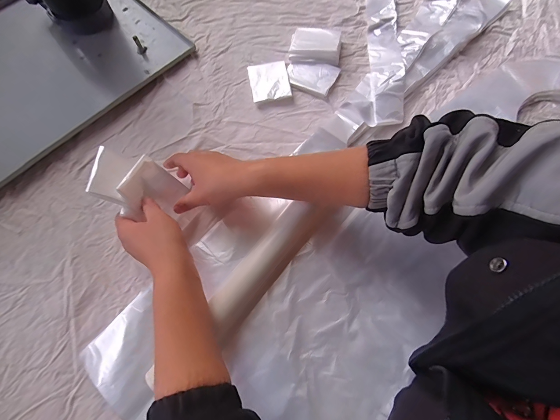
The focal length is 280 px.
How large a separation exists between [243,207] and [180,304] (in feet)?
0.529

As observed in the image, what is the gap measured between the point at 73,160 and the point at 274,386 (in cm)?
43.3

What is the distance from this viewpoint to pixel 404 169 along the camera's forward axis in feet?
0.828

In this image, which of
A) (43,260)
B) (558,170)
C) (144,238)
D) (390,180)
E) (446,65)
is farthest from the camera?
(446,65)

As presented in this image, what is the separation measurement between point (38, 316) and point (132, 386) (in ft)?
0.537

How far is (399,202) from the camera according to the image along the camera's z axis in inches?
10.52

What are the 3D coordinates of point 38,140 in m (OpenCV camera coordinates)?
(-0.373, -0.108, 0.437)

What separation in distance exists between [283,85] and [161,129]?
20.8cm

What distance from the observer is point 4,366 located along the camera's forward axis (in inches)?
13.70

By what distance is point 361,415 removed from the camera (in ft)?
1.046

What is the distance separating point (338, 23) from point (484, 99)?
278mm

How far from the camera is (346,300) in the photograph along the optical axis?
14.20 inches

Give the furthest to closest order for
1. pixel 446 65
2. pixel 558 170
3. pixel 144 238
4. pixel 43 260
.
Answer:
1. pixel 446 65
2. pixel 43 260
3. pixel 144 238
4. pixel 558 170

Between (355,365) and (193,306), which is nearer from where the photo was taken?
(193,306)

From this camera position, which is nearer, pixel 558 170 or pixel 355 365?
pixel 558 170

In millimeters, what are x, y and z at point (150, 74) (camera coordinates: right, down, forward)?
(-221, -231, 484)

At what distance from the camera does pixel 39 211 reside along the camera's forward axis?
0.413 m

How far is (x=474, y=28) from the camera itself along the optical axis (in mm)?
473

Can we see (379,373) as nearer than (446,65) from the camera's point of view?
Yes

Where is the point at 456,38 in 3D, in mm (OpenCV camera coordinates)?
(294, -286, 470)

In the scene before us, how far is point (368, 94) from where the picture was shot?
450 millimetres

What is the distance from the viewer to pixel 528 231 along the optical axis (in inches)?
7.99

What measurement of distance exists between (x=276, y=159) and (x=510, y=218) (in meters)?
0.210
